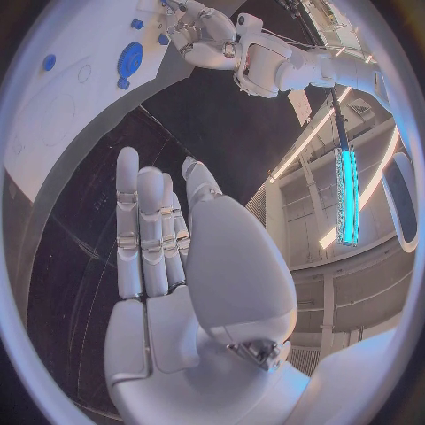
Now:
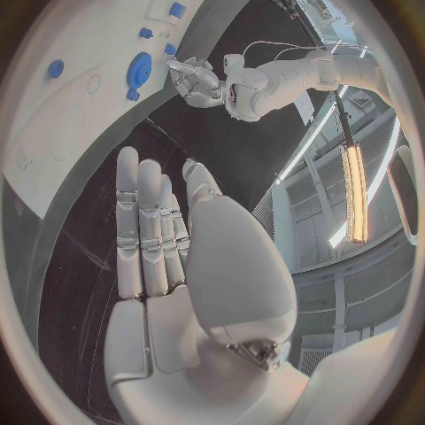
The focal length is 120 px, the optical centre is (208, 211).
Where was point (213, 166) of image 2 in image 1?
[206, 160]
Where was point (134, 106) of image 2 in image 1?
[124, 94]
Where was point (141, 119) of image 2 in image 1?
[132, 107]
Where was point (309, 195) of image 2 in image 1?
[302, 195]
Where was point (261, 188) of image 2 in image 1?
[254, 184]
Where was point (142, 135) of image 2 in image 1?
[135, 124]
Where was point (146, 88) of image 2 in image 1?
[137, 77]
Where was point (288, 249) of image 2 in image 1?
[279, 247]
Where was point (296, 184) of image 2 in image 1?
[289, 184]
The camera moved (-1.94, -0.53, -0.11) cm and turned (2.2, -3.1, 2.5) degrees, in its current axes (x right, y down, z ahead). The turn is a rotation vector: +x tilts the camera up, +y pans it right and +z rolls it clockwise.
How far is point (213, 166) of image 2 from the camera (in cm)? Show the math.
Same point in image 1: (206, 160)
Lens distortion: too large to triangulate
Depth ≈ 100.1 cm
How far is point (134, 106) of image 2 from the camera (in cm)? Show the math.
Same point in image 1: (124, 94)
Lens distortion: too large to triangulate
Depth ≈ 20.7 cm
